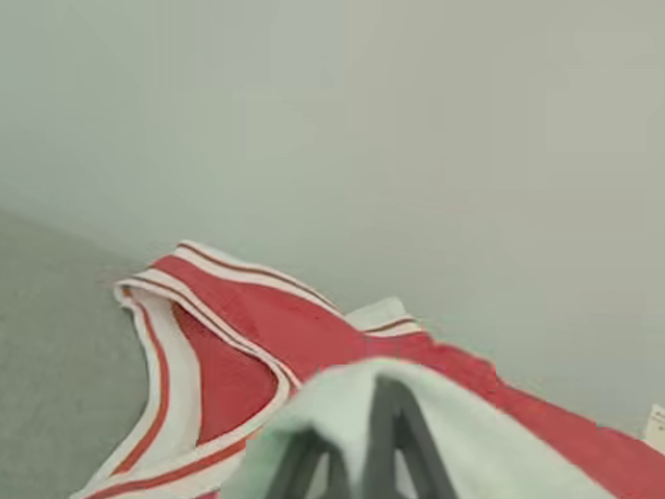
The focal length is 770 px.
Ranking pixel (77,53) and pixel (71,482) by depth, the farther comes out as pixel (77,53).
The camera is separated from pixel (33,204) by 21.3 inches.
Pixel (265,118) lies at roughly 21.1 inches from the camera.
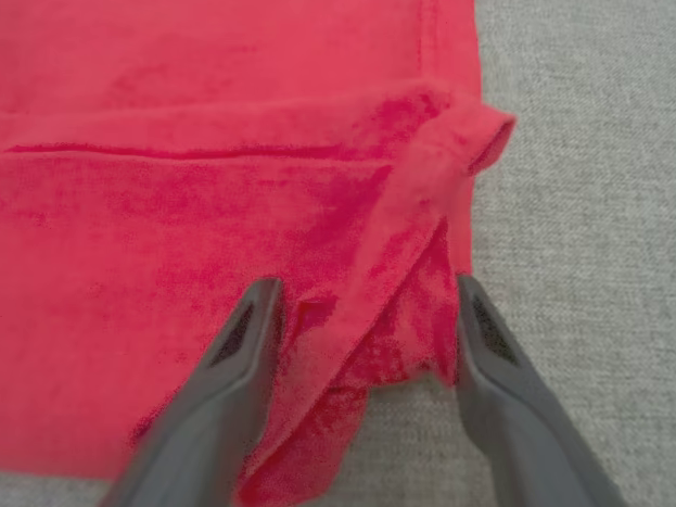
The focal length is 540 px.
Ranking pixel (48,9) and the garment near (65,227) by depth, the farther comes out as pixel (48,9).
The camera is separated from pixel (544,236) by 4.6 inches.
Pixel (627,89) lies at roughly 5.7 inches from the camera.
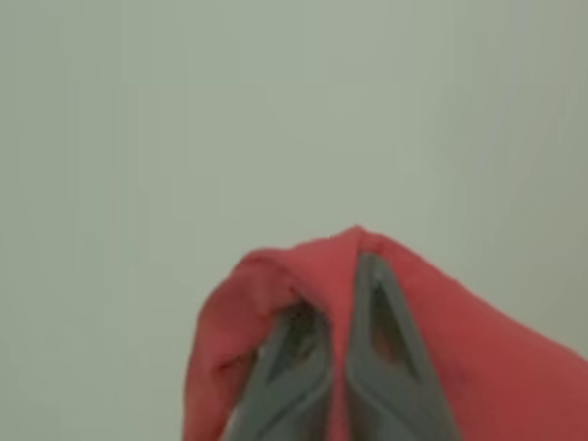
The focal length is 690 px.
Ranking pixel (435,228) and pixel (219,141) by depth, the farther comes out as pixel (435,228).
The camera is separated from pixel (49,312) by 17.4 inches.
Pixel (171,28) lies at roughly 18.9 inches from the camera.
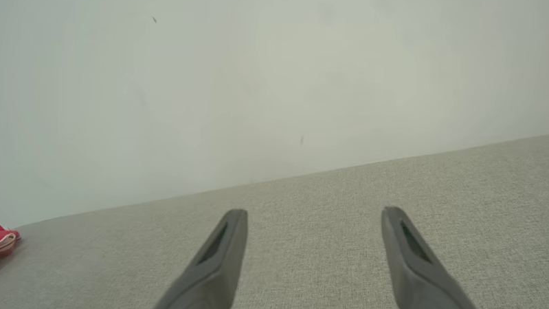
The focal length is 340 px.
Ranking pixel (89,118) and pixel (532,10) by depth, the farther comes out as pixel (89,118).
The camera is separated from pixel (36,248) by 19.3 inches.
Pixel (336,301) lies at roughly 9.0 inches from the camera.
